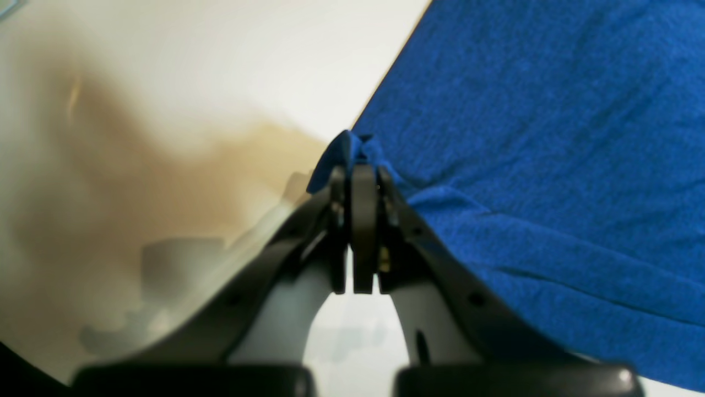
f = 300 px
How far does the spot at <343, 41> lie from the point of view of this shot? Roughly is fine. Write numbers in words. Twenty centimetres
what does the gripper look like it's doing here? It seems to be handling or folding a piece of cloth by pinching its edge.
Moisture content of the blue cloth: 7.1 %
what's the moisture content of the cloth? 7.1 %
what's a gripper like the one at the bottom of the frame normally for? Grasping and moving objects
Along the viewing direction, how far away is the spot at <478, 57>? Roughly is fine. Write numbers in words. Twenty centimetres
Guess how far the blue fabric at <551, 138> is from the lens. Roughly is fine. Write numbers in words. Nineteen centimetres
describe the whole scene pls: A black two-finger gripper reaches in from the bottom and is at the corner of a piece of blue fabric. The fabric lies on a pale, shiny surface and extends off to the right, with a fold along its lower part. Shadows and blurry reflections show on the surface to the left.
